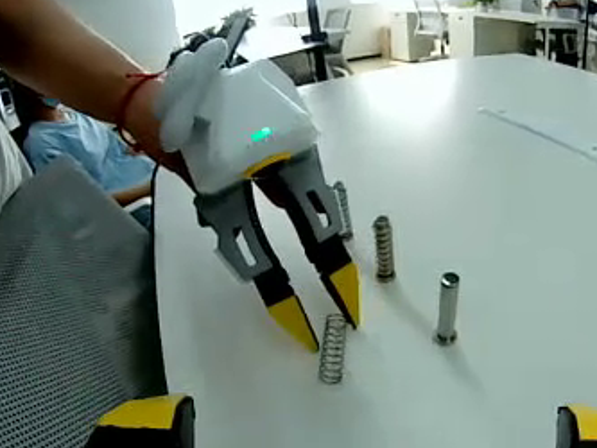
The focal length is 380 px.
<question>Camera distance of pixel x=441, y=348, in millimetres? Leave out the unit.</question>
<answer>241</answer>
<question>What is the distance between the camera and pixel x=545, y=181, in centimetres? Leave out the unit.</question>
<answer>38.6</answer>
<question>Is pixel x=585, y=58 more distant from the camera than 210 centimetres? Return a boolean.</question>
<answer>True</answer>
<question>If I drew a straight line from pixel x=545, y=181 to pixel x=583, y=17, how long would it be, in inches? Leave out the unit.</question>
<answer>164.8</answer>
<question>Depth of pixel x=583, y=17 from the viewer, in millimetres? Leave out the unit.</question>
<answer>2764</answer>
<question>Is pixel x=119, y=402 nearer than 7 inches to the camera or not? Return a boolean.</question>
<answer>False</answer>
